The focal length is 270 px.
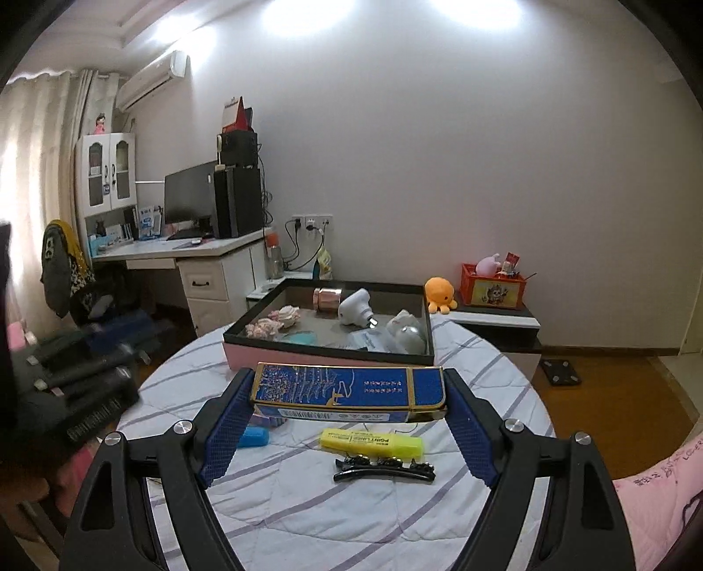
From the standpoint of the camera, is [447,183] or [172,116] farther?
[172,116]

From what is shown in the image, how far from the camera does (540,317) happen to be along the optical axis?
1.373 meters

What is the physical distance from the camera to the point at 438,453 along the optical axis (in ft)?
0.742

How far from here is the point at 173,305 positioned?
2.118m

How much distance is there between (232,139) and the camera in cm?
112.7

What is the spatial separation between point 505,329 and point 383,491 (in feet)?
3.784

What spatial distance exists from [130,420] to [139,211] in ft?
7.682

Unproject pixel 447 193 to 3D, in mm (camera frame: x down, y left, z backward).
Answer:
(-562, -530, -1264)

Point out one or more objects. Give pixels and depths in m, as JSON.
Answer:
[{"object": "blue box", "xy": [347, 389], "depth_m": 0.100}, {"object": "bed", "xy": [308, 518], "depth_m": 0.168}, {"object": "blue case", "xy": [253, 437], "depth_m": 0.239}, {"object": "pink-walled tray", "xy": [330, 283], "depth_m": 0.531}, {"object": "yellow highlighter", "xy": [371, 442], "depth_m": 0.236}]

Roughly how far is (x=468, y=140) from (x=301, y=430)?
1.467m

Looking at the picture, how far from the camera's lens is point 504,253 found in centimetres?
130.2

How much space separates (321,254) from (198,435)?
1.389m

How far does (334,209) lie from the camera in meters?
1.439

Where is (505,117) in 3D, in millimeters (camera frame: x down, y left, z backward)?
(-982, -850, -1009)

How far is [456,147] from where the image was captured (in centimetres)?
115.5

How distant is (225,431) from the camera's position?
0.074m

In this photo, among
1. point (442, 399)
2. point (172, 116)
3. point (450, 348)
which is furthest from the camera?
point (172, 116)

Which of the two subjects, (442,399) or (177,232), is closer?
(442,399)
